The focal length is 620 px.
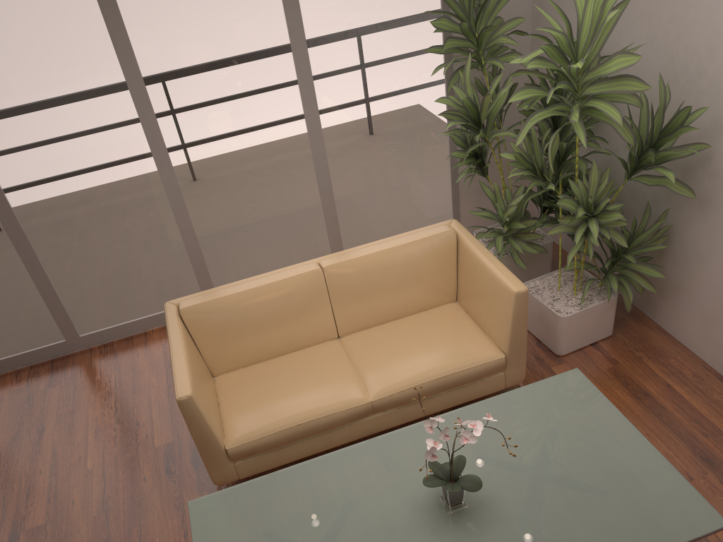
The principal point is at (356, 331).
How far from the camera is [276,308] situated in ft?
11.2

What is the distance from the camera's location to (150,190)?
4.11 m

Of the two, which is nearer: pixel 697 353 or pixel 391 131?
pixel 697 353

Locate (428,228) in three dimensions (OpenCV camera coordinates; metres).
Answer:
(0.43, -0.61, 3.69)

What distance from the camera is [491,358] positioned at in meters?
3.30

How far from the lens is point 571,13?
3830 mm

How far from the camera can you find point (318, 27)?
386 centimetres

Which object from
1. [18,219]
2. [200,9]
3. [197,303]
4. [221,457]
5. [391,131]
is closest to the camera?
[221,457]

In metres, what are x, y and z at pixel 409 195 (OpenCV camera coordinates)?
(0.40, -1.03, 4.72)

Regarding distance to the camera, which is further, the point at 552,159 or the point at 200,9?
the point at 200,9

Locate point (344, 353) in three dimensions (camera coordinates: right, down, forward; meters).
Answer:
(-0.07, 0.13, 3.52)

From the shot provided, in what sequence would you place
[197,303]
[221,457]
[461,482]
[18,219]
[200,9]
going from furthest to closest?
[18,219] → [200,9] → [197,303] → [221,457] → [461,482]

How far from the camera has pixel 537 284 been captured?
13.0 ft

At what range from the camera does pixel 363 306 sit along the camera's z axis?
357cm

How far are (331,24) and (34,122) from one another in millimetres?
1882

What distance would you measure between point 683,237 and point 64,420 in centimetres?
390

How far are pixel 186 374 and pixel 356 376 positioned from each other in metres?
0.91

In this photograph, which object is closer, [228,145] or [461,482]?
[461,482]

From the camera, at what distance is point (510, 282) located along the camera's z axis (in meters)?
3.14

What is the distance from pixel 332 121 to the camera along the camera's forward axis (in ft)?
13.8

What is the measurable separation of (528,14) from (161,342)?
343 cm

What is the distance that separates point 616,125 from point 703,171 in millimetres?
671

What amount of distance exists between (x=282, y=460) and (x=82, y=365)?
6.67 ft
